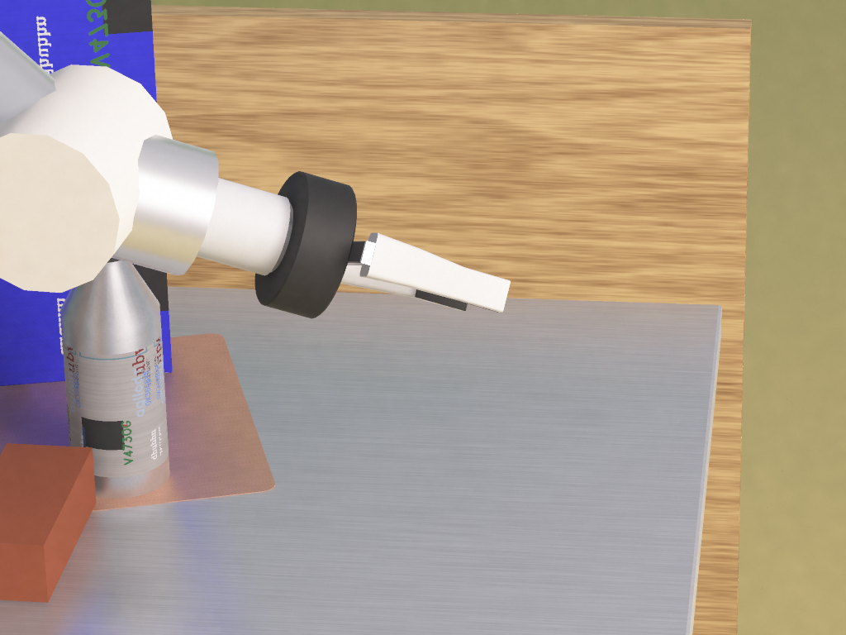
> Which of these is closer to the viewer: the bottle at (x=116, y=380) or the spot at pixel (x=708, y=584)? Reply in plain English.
In the depth comparison of the bottle at (x=116, y=380) and the spot at pixel (x=708, y=584), the closer one is the bottle at (x=116, y=380).
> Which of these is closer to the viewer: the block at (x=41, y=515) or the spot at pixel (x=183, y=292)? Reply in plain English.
In the depth comparison of the block at (x=41, y=515) and the spot at pixel (x=183, y=292), the closer one is the block at (x=41, y=515).
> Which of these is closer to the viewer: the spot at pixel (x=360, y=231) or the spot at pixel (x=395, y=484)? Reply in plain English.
In the depth comparison of the spot at pixel (x=360, y=231) and the spot at pixel (x=395, y=484), the closer one is the spot at pixel (x=395, y=484).
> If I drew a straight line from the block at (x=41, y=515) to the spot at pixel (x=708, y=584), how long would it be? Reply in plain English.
A string stretched from the block at (x=41, y=515) to the spot at pixel (x=708, y=584) would measure 0.83 meters.
